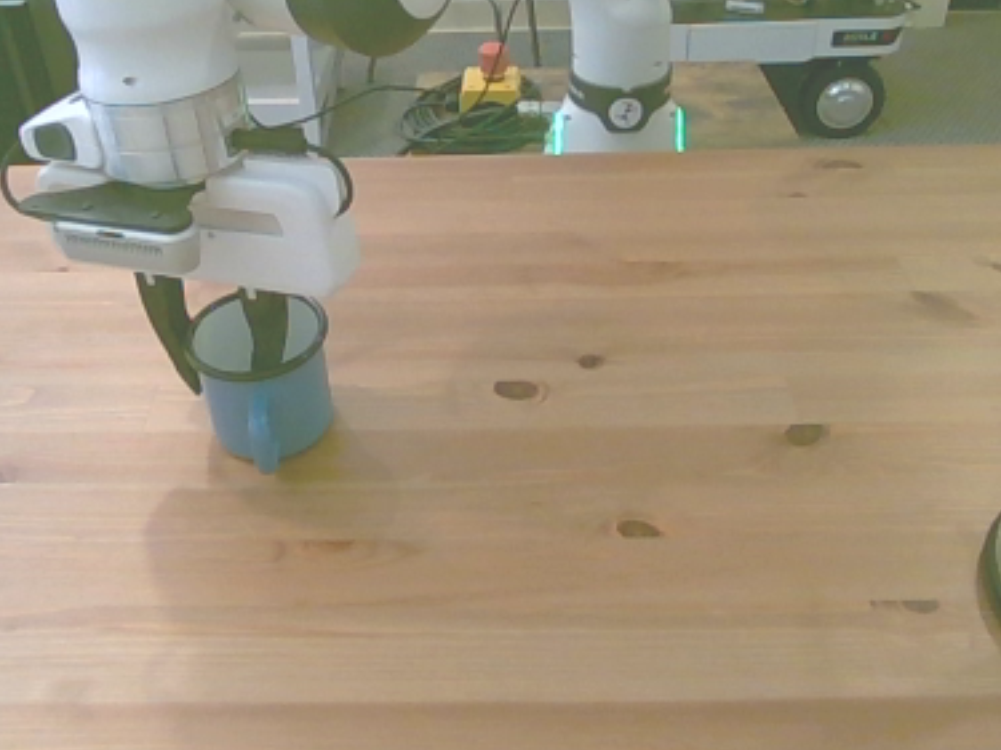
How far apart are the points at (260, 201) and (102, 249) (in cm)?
12.9
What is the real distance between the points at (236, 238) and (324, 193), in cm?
6.2
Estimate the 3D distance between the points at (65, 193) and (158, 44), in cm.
14.7
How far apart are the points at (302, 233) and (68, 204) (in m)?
0.161
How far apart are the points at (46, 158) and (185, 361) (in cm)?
16.4
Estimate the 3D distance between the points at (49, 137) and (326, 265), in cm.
17.3
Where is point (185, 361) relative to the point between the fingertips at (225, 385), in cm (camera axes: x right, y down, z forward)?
-2.6, -1.6, 0.0
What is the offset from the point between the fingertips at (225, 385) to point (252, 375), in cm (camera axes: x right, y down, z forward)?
2.4, -1.1, -3.0
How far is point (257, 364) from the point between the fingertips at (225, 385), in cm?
5.0
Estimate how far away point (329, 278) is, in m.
0.593
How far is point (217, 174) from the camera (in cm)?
58.2
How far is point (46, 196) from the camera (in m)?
0.632
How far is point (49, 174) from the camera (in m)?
0.619
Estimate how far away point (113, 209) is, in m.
0.624
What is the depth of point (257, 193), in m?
0.577
